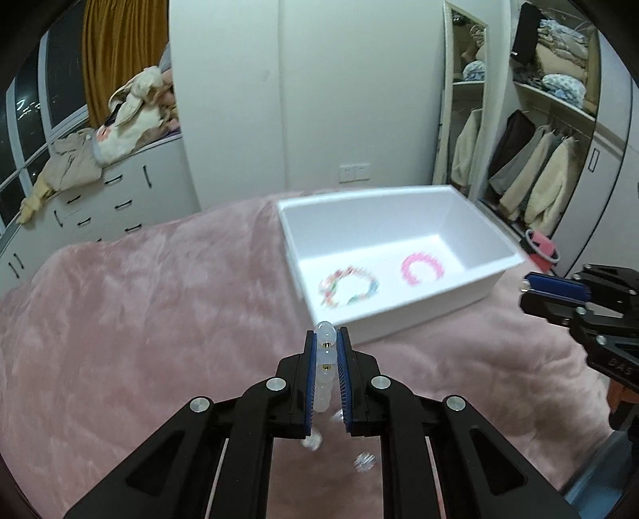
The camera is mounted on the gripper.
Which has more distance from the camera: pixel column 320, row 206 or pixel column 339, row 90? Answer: Pixel column 339, row 90
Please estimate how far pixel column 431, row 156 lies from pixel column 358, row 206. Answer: ~121.1 centimeters
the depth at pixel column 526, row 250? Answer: ~96.4 centimeters
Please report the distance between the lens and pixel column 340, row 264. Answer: ~36.6 centimeters
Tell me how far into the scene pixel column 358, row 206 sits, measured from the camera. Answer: ~32.5 centimeters
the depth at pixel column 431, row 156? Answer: ~120.4 centimeters
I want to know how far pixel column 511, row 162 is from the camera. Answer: ~114.0 centimeters
